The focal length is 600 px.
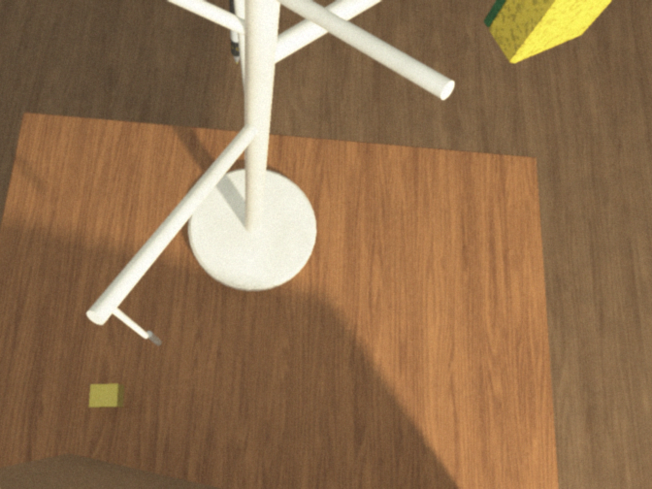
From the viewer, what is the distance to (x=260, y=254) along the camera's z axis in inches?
22.77

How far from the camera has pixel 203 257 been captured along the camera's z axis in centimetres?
57.0

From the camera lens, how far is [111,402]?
51.0 centimetres

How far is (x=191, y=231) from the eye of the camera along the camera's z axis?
1.889ft

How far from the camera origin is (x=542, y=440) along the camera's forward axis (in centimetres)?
57.9

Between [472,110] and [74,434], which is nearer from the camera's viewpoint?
[74,434]

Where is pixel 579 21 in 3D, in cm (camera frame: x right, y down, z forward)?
(16.3, -14.3, 38.8)

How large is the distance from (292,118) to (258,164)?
1251 mm

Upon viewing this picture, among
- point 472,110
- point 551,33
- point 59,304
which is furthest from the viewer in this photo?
point 472,110

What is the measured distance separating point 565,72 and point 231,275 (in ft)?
5.137

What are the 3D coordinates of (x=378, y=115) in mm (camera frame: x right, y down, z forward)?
(148, -361, 1677)

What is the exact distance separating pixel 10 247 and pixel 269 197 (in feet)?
0.831

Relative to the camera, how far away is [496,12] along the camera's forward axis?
1.283ft

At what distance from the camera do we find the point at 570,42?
6.010 feet

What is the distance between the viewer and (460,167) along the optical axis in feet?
2.128

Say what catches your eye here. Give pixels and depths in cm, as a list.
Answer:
- block (106, 395): 51.1 cm

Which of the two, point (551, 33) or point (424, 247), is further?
point (424, 247)

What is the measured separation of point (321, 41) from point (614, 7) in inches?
37.12
